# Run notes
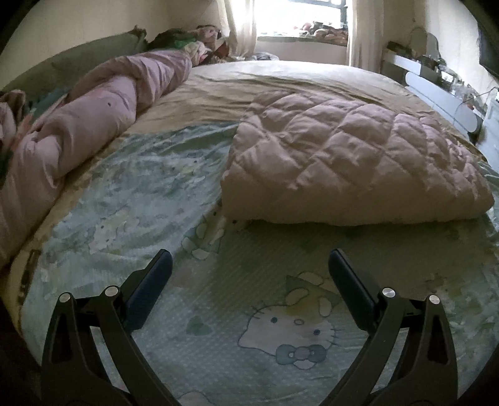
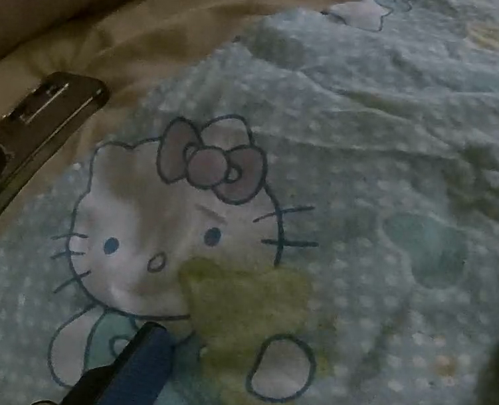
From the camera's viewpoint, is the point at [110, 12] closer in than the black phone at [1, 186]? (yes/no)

No

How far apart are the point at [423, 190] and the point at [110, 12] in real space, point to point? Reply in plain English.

A string stretched from the point at [423, 190] to the point at [110, 12] would measure 24.9 centimetres.

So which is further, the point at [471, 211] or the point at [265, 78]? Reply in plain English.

Between the point at [471, 211] and the point at [265, 78], the greater distance from the camera belongs to the point at [265, 78].

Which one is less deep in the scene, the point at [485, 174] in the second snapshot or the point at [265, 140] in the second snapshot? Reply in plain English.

Between the point at [485, 174] in the second snapshot and the point at [265, 140] in the second snapshot, the one that comes first in depth is the point at [485, 174] in the second snapshot.

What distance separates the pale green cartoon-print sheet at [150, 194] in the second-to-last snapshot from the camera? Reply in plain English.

Along the camera's viewing axis, the pale green cartoon-print sheet at [150, 194] in the second-to-last snapshot is 32.4 centimetres out.

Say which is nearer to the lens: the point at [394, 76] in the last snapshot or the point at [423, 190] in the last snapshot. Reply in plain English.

From the camera's viewpoint, the closer of the point at [394, 76] in the last snapshot and the point at [423, 190] in the last snapshot is the point at [423, 190] in the last snapshot.

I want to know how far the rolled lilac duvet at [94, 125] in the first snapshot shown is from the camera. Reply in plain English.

Relative to the camera, the rolled lilac duvet at [94, 125] in the first snapshot shown sits at a depth of 40.1 centimetres.

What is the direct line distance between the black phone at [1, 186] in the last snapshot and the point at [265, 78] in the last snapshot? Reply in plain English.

The vector from the black phone at [1, 186] in the last snapshot to the point at [265, 78] in the last snapshot has a length of 13.3 centimetres.

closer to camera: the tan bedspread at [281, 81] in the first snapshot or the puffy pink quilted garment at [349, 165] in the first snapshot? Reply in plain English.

Between the tan bedspread at [281, 81] in the first snapshot and the puffy pink quilted garment at [349, 165] in the first snapshot, the lens is nearest to the puffy pink quilted garment.

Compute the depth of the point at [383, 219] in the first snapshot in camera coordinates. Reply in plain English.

Looking through the camera, the point at [383, 219] in the first snapshot is about 20.0 centimetres away.

